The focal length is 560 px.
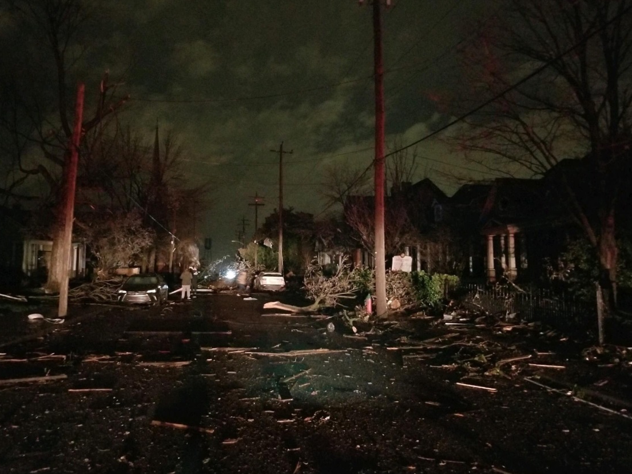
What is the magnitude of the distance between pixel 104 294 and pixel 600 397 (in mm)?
22218

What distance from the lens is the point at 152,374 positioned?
33.2 ft

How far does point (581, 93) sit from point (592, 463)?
36.8ft

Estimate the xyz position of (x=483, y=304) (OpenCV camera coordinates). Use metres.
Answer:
(5.64, 2.28, 18.99)

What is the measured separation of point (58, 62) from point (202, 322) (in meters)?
16.7

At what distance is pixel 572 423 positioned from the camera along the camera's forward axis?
7.31 metres

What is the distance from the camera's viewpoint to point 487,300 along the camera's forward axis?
18.7 meters

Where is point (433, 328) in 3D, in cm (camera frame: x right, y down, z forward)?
(340, 266, 1630)

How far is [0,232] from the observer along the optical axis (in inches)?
1371

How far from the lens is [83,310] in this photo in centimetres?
2134

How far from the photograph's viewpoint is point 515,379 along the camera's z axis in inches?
389

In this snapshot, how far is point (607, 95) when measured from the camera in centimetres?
1419

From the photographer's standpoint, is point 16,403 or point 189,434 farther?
point 16,403

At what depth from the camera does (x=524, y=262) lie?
27172 millimetres

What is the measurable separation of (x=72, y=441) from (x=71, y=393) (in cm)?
250

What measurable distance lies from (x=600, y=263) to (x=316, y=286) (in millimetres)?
10949

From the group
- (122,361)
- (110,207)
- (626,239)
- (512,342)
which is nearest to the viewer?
(122,361)

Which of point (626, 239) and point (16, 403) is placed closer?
point (16, 403)

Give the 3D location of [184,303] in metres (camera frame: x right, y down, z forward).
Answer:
(-6.33, 3.20, 26.98)

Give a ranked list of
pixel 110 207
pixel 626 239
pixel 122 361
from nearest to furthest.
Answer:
pixel 122 361
pixel 626 239
pixel 110 207

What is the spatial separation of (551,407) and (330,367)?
423cm

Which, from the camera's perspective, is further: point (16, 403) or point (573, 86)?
point (573, 86)

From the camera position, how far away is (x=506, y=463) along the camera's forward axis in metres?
5.77
